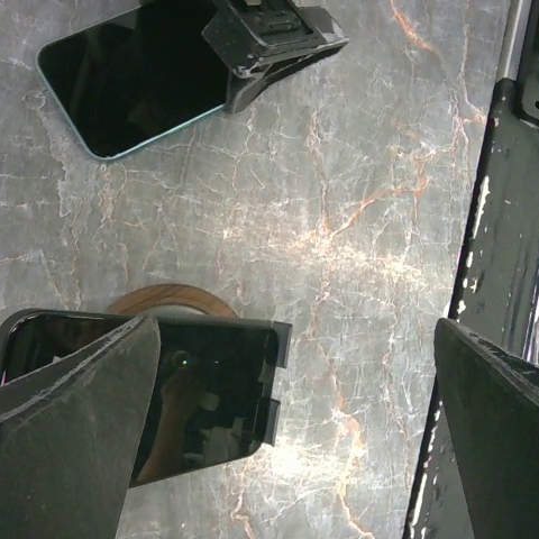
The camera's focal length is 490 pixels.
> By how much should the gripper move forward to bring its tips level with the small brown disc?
77 mm
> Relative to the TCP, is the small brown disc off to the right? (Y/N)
N
